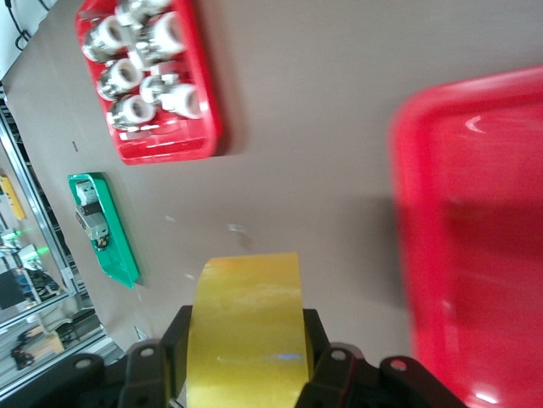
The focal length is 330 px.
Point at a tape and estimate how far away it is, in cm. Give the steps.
Location: (248, 354)
Edge pixels: (189, 330), (304, 330)
Apparent size = 304 − 189 = 115 px
Physical size ≈ 5.1 cm
Distance from the camera = focal length × physical size / apparent size = 330 × 5.1 / 115 = 14.6 cm
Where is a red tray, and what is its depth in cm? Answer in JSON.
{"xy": [468, 138], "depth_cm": 23.9}
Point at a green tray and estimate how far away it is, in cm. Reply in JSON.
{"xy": [112, 259], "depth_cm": 102.7}
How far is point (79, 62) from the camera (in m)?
0.69
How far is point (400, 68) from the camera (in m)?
0.26
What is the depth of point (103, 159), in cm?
79.1
